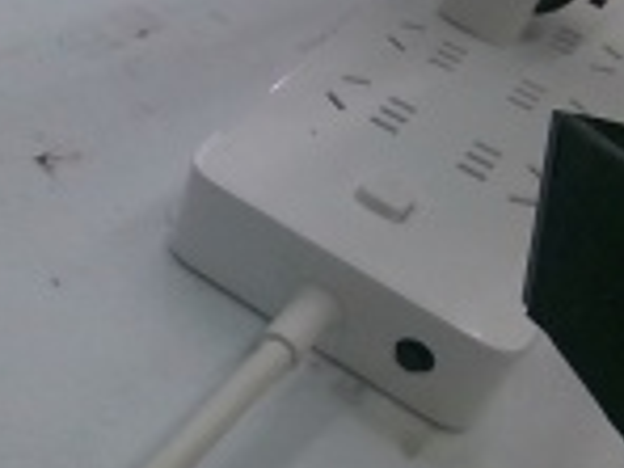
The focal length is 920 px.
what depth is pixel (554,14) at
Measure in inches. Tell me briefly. 12.7 inches from the camera.
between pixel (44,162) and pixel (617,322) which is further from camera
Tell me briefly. pixel (44,162)
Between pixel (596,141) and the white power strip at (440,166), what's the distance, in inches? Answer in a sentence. The distance is about 5.4 inches.
